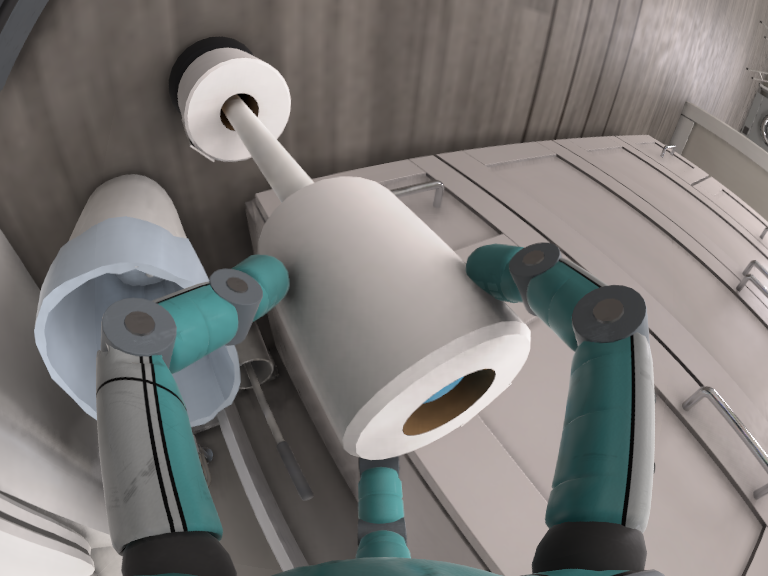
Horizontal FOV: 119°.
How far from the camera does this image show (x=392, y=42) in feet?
1.663

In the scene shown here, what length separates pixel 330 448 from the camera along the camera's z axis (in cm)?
64.3

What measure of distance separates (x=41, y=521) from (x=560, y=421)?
18.48 inches

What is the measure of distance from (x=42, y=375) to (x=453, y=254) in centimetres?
60.8

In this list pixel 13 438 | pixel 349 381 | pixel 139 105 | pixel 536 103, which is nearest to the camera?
pixel 349 381

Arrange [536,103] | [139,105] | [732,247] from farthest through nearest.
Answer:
[536,103] → [732,247] → [139,105]

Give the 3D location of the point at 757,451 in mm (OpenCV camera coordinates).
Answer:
(349, 153, 191)

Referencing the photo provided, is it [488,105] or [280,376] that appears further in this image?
[280,376]

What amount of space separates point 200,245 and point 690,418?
0.724 m

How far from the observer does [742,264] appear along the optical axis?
0.486 meters

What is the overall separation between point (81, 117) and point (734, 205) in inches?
57.88

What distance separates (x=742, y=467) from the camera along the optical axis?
0.215 metres

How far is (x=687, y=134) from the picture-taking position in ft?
4.284

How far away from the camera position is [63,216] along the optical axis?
395mm

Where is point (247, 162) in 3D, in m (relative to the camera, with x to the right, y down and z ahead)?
(-0.214, -0.197, 0.528)

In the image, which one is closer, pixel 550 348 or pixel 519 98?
pixel 550 348

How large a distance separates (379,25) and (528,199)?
358mm

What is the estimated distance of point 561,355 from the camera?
1.048ft

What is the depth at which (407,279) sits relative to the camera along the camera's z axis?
0.360 feet

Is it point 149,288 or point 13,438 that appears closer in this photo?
point 13,438

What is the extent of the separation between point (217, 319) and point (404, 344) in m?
0.049

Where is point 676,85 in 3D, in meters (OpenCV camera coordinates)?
(1.295, -0.896, 1.090)

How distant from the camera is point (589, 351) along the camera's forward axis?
6.6 centimetres
